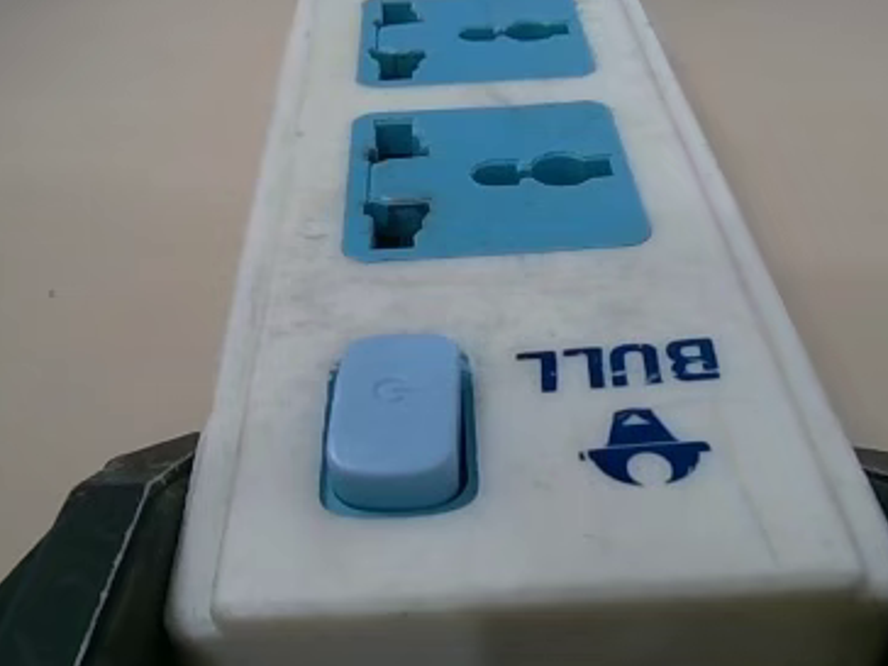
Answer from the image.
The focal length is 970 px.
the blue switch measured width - 1.1 centimeters
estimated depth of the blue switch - 7.9 centimeters
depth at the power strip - 7.5 centimeters
